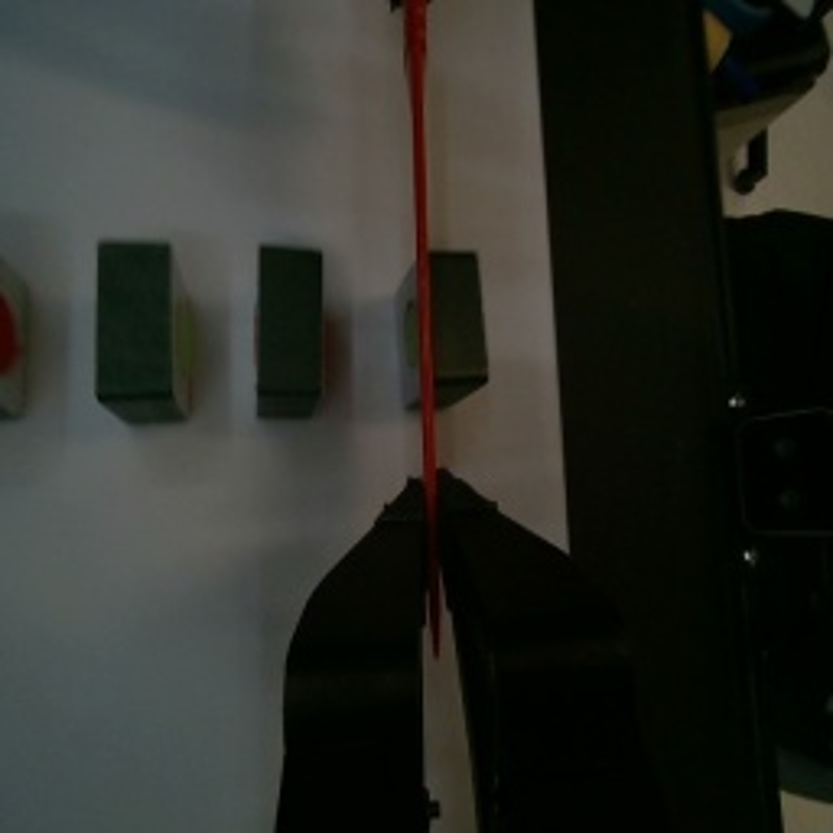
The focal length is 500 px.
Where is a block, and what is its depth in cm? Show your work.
Pixel: (291, 281)
Opposite edges: (258, 333), (323, 333)
Apparent size = 323 − 258 = 65 px
True size ≈ 1.6 cm
Depth = focal length × true size ÷ apparent size = 500 × 1.6 ÷ 65 = 12.3 cm
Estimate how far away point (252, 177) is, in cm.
15.9
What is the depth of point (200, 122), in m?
0.157
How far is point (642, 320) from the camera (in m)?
0.186
